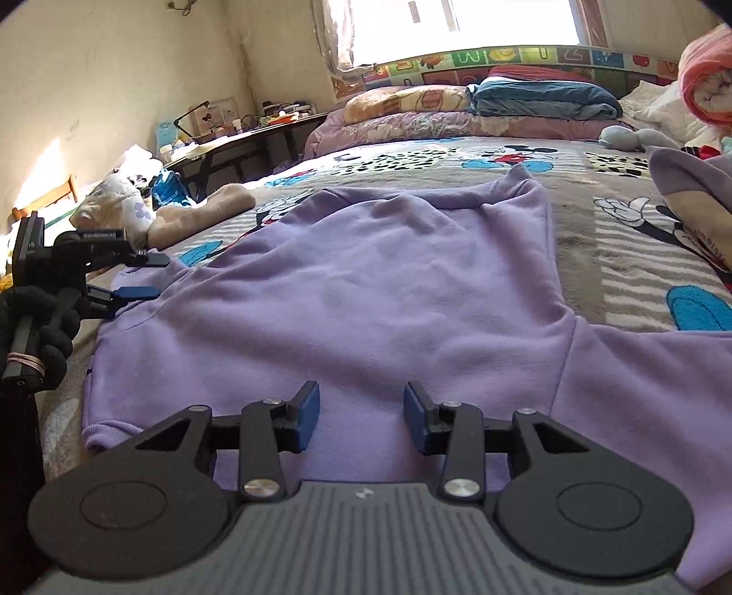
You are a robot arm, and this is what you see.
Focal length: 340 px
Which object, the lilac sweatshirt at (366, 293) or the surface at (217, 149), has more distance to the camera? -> the surface at (217, 149)
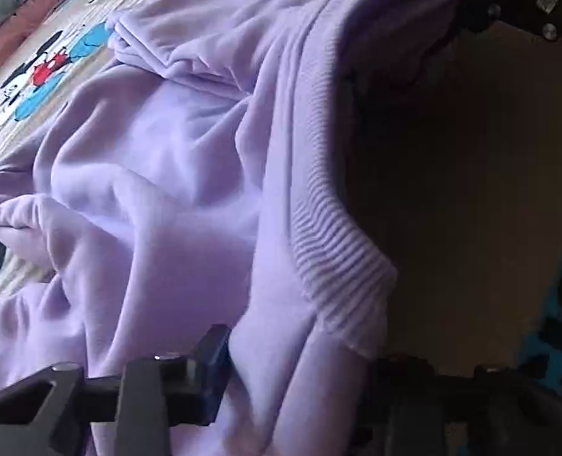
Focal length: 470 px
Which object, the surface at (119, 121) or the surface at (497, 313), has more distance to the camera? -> the surface at (119, 121)
